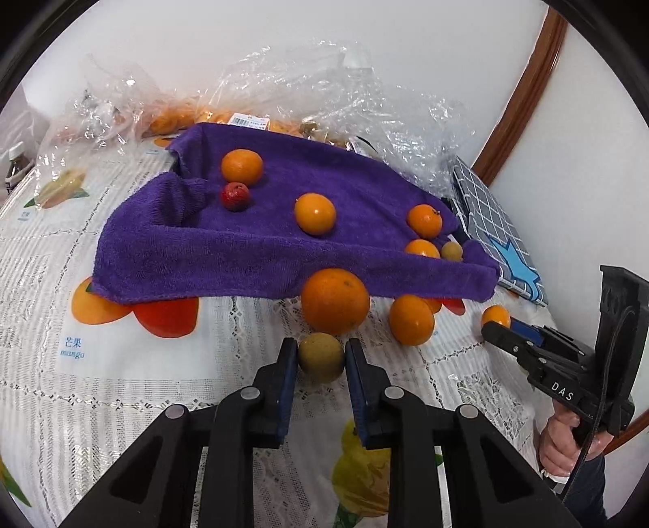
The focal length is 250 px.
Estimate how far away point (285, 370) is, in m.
0.09
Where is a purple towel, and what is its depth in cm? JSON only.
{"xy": [284, 244], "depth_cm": 13.5}
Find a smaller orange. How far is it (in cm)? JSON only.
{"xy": [411, 320], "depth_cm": 15.5}
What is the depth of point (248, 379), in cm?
11.4
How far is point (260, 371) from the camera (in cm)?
9.1
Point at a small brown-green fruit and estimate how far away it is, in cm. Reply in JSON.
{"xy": [321, 356], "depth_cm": 11.1}
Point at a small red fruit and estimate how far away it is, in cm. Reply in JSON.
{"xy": [234, 196], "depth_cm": 17.8}
